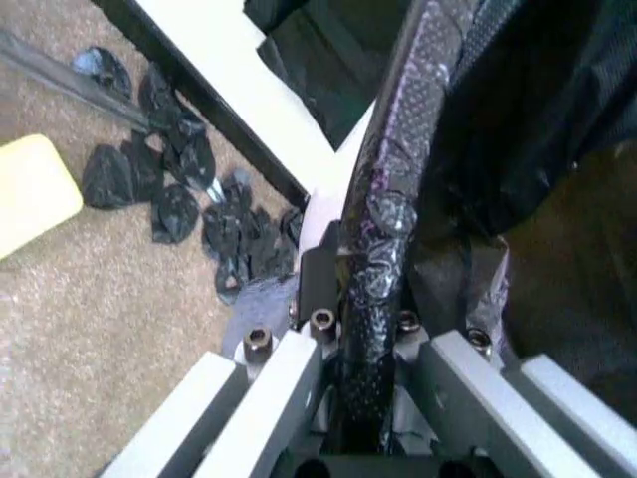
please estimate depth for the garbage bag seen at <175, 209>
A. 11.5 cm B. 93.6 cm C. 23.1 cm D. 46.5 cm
D
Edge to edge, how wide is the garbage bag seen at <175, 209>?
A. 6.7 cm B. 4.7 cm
A
